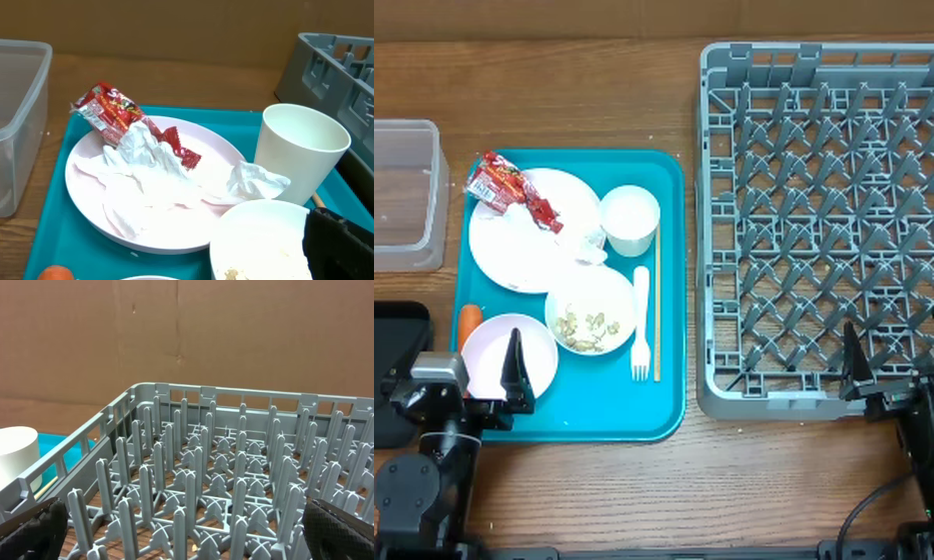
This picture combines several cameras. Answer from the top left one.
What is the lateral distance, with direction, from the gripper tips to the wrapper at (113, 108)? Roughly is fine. left 38 millimetres
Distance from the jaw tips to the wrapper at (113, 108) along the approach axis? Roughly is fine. 239 millimetres
